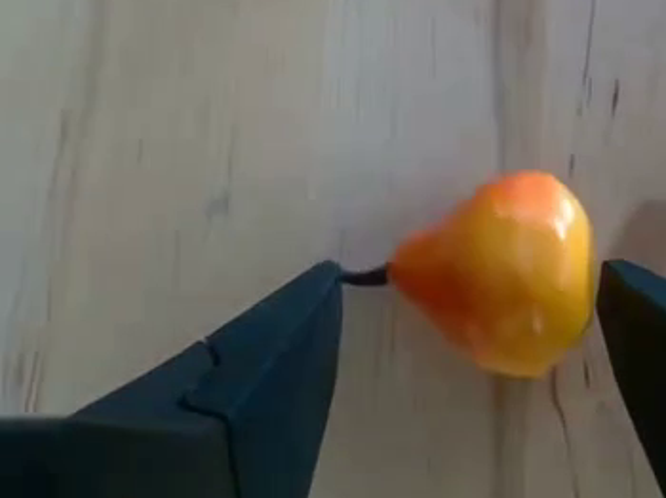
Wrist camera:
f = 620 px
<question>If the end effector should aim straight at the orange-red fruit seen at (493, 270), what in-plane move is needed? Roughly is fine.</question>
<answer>Right by 0 cm and up by 1 cm.</answer>
